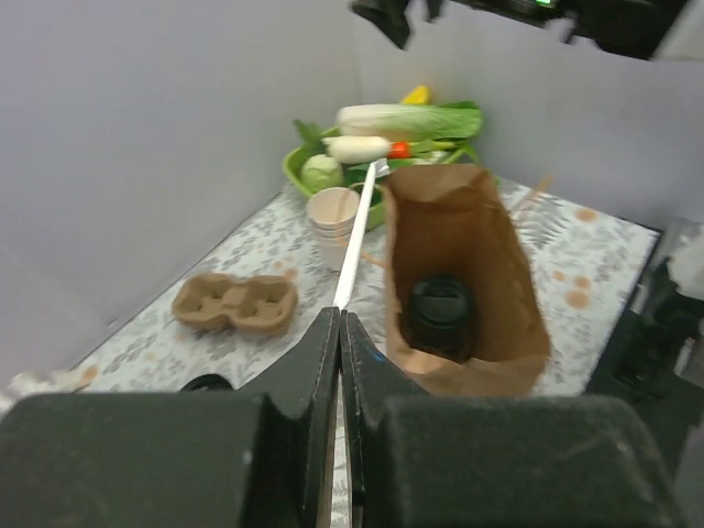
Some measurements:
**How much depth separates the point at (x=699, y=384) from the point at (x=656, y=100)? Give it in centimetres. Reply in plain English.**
Roughly 9.4 cm farther from the camera.

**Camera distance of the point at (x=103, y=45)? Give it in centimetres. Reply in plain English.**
Somewhere near 61.9 cm.

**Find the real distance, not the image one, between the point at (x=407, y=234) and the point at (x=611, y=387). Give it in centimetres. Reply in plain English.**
approx 37.8 cm

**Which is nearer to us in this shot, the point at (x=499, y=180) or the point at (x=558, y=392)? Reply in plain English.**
Should be the point at (x=558, y=392).

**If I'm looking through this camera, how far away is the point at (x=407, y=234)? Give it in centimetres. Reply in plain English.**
About 58.9 cm.

